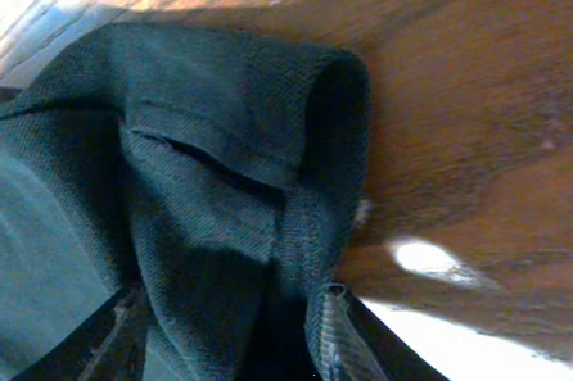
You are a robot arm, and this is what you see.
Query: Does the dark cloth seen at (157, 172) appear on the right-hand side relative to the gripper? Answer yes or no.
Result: no
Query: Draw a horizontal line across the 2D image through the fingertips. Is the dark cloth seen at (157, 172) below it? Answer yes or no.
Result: No.
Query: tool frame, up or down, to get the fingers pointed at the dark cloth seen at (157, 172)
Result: Shift up.
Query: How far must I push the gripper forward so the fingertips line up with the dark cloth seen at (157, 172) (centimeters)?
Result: 2.5cm or so.
